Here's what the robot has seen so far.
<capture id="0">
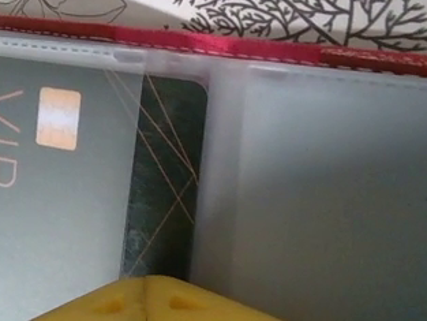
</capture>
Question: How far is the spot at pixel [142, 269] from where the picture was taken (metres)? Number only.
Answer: 0.097

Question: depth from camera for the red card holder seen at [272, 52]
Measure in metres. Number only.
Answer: 0.086

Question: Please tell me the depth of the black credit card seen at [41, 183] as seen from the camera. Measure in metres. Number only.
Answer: 0.100

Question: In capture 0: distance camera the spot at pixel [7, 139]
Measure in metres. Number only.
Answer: 0.101

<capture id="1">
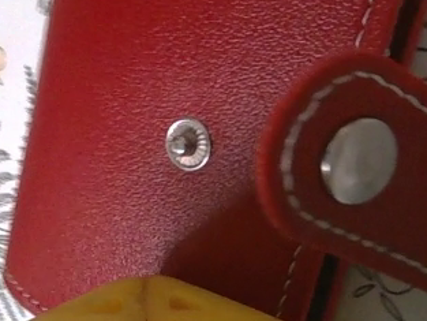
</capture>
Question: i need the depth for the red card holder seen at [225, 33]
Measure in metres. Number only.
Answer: 0.082

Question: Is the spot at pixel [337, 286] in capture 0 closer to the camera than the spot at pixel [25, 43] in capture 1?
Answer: Yep

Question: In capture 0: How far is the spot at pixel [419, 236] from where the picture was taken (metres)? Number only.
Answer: 0.078

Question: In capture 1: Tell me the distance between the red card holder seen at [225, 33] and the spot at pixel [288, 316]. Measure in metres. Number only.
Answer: 0.044

